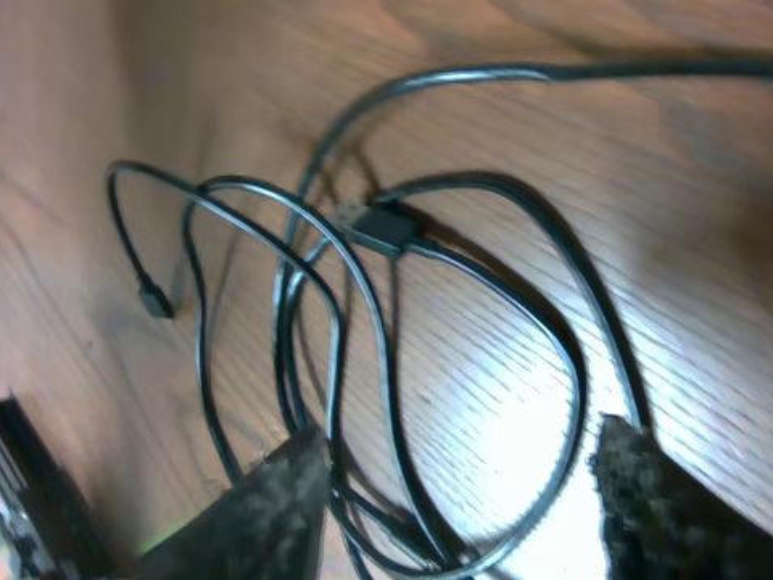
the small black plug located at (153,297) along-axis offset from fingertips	16 cm
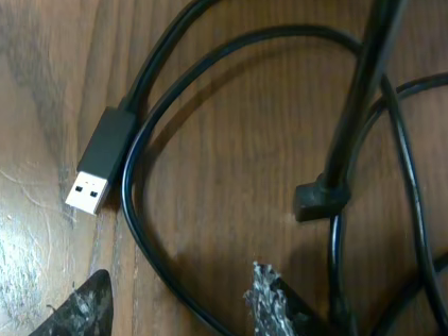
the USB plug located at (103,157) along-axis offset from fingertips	4 cm
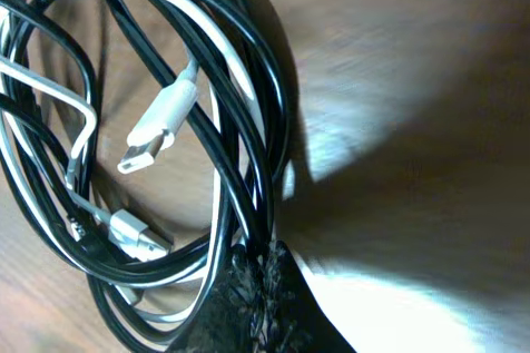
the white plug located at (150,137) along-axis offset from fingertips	1 cm
